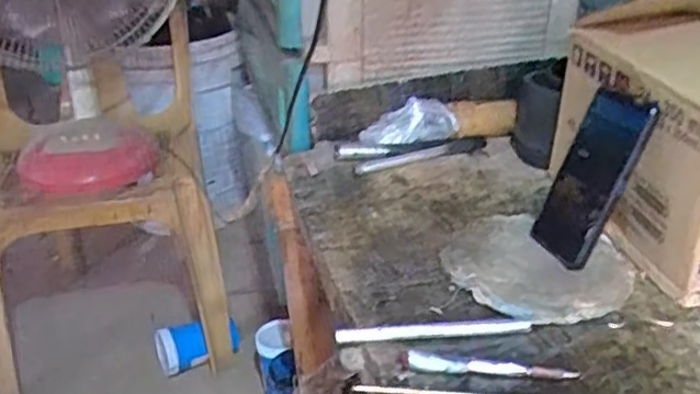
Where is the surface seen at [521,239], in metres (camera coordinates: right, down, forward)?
(0.171, 0.043, 0.682)

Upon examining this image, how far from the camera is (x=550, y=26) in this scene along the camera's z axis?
3.217 ft

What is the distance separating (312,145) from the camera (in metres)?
0.940

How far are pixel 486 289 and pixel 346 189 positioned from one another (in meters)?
0.249

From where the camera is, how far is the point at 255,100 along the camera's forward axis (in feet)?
4.661

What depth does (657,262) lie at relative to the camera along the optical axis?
2.069 ft

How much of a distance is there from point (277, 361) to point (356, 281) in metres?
0.550

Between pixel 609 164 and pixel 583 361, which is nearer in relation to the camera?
pixel 583 361

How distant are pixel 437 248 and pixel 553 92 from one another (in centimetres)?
25.2

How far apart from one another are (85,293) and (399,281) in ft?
3.697

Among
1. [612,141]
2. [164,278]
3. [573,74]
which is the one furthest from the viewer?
[164,278]

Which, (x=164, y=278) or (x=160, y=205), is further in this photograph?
(x=164, y=278)

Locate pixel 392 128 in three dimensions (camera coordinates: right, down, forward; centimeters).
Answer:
(5.6, -9.0, 91.0)

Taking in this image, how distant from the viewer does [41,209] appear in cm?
106.8

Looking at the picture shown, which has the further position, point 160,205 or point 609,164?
point 160,205

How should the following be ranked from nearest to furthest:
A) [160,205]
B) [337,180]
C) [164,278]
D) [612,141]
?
[612,141]
[337,180]
[160,205]
[164,278]

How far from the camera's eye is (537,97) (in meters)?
0.822

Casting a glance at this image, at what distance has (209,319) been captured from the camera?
1315 mm

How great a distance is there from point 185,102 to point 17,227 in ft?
1.651

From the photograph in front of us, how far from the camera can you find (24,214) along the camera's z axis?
1.014 m

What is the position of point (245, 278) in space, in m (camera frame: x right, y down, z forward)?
(-0.253, 0.196, 1.652)

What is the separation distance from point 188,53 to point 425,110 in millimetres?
841

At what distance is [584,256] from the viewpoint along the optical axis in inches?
24.87
